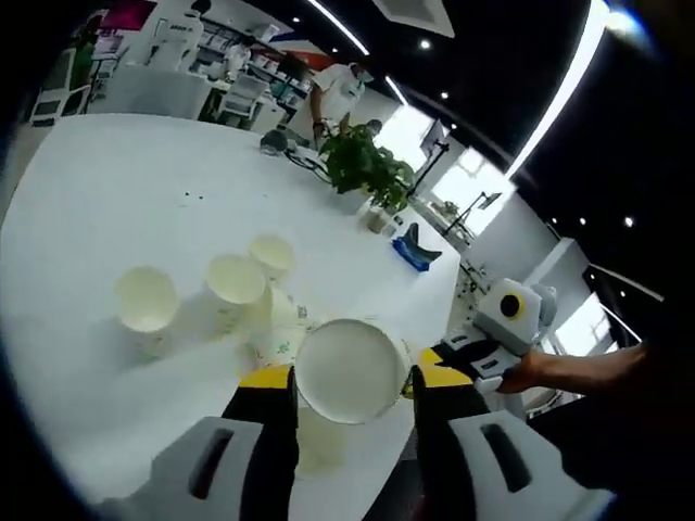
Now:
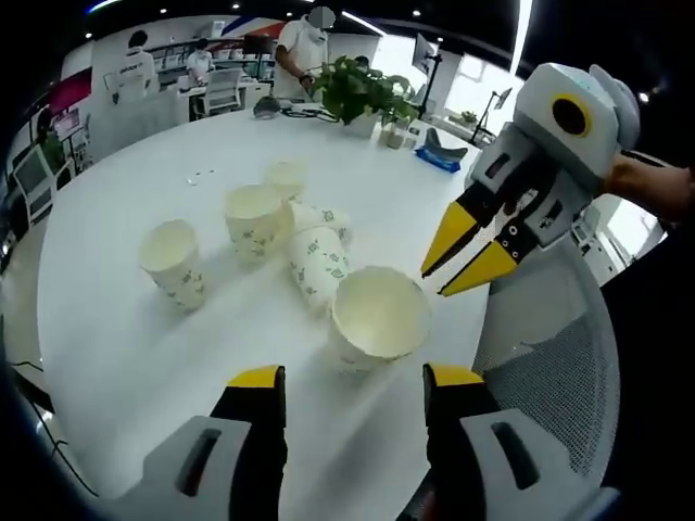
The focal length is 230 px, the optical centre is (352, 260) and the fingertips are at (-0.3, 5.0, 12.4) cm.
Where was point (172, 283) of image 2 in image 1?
[143, 338]
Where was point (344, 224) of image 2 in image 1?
[315, 322]
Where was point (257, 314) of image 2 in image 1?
[216, 383]
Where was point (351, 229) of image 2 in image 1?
[316, 328]
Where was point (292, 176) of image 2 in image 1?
[280, 261]
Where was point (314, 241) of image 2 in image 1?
[286, 342]
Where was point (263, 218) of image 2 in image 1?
[242, 305]
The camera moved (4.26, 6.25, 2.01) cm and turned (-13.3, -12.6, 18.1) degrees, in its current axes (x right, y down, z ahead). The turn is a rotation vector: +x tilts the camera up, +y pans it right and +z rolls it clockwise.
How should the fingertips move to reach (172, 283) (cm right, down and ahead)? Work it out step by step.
Match in image 1: (143, 338)
Lens distortion: too large to triangulate
Estimated depth ≈ 16.7 cm
Right of the camera ≈ -17.0 cm
Down from the camera ≈ 2.3 cm
Offset = (right, down, depth) − fingertips = (-17.0, 2.3, 16.7) − (-0.3, 5.0, 12.4) = (-16.7, -2.7, 4.3) cm
Is that point where the fingertips would close? no
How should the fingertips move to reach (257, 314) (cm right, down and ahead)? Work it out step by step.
Match in image 1: (216, 383)
Lens distortion: too large to triangulate
Estimated depth ≈ 23.5 cm
Right of the camera ≈ -10.5 cm
Down from the camera ≈ 6.0 cm
Offset = (right, down, depth) − fingertips = (-10.5, 6.0, 23.5) − (-0.3, 5.0, 12.4) = (-10.2, 1.0, 11.1) cm
Is that point where the fingertips would close? no
